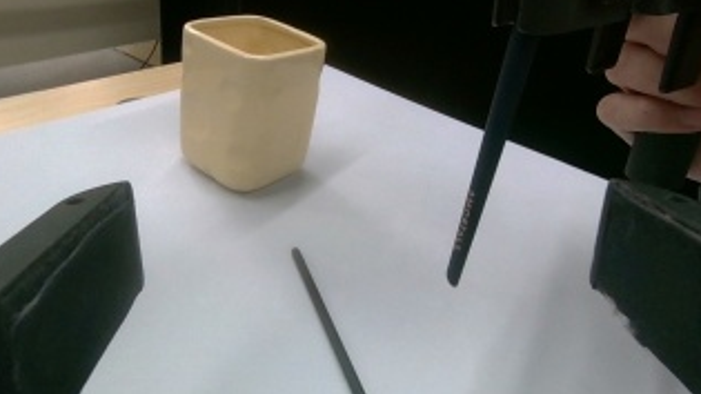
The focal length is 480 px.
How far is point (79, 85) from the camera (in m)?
0.516
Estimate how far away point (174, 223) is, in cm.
32.3
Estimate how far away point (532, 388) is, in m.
0.260
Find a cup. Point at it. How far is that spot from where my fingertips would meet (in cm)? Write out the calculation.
Where the fingertips would meet: at (360, 199), depth: about 11.4 cm
Cup: at (254, 61), depth: about 30.5 cm
Forward = object depth - fingertip depth = 30.5 - 11.4 = 19.1 cm
Right of the fingertips: about -5.0 cm
Down from the fingertips: about -7.5 cm
Total distance = sqrt(forward^2 + right^2 + down^2) = sqrt(19.1^2 + (-5.0)^2 + (-7.5)^2) = 21.1 cm
